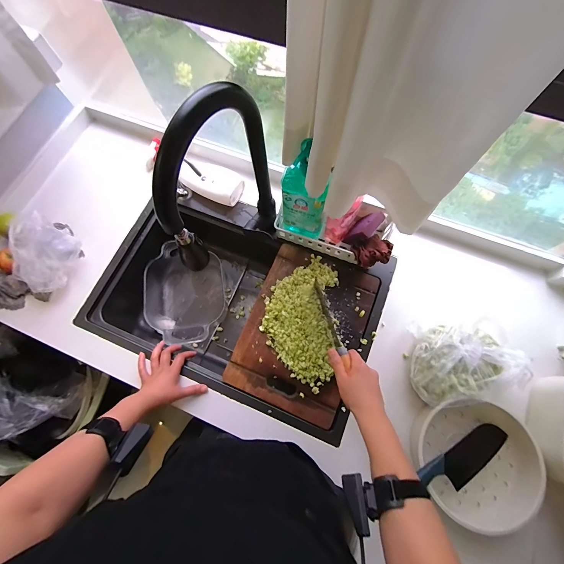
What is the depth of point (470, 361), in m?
0.501
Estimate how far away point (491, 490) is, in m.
0.501
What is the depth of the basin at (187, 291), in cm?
82.9
